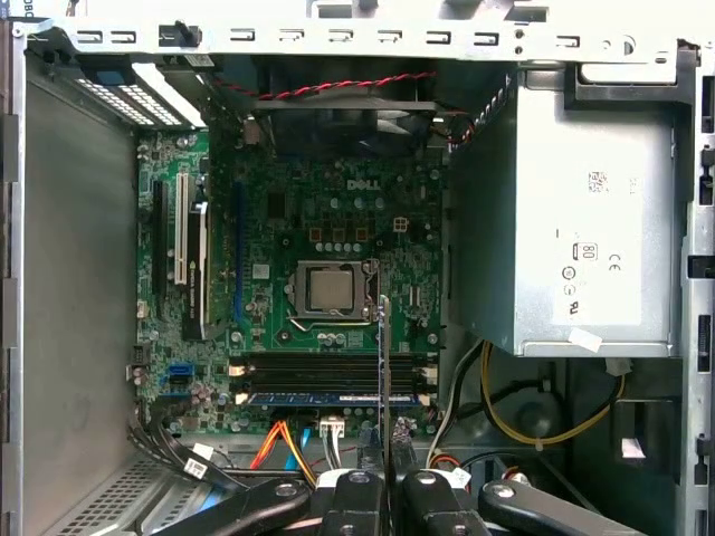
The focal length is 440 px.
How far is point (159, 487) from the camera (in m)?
0.30
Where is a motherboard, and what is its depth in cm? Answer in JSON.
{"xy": [269, 257], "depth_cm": 35.4}
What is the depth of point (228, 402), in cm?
35.3
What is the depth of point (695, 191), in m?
0.20
